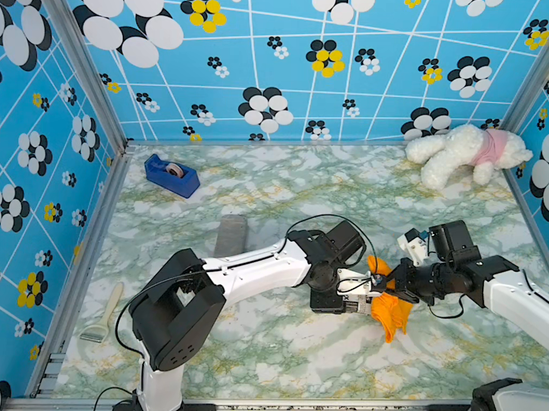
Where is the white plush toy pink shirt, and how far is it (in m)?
(483, 150), 1.081 m
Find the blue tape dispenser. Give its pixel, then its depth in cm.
(183, 182), 106.6 cm
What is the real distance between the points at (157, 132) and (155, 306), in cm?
84.0
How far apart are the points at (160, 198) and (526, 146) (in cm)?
102.5
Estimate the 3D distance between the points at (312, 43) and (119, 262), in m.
0.732
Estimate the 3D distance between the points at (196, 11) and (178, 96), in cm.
26.9
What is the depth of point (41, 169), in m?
0.890
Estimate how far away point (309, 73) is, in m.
1.087
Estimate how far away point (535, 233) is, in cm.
107.2
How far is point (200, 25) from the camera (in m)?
0.979
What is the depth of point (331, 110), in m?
1.189
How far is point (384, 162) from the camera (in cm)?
118.3
